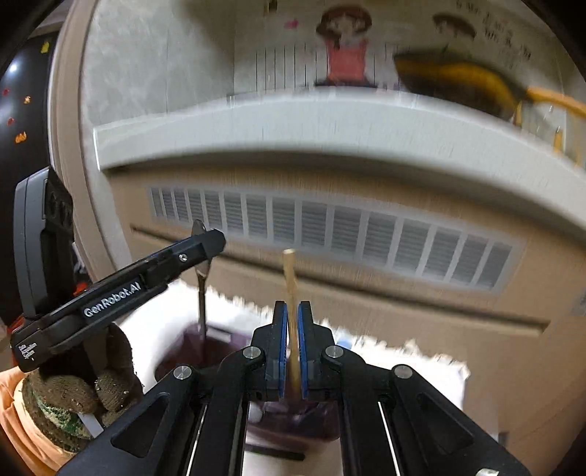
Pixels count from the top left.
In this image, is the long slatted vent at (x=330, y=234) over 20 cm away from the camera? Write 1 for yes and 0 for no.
1

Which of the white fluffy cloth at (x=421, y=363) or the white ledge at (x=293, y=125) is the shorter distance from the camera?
white ledge

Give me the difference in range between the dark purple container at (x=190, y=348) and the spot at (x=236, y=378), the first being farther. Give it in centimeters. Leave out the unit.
15.4

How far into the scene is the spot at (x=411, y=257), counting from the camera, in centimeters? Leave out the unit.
22.6

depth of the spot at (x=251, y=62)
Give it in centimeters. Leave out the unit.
65.7

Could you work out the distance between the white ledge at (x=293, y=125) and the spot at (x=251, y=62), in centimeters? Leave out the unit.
79.6

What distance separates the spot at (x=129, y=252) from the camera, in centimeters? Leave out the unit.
52.7

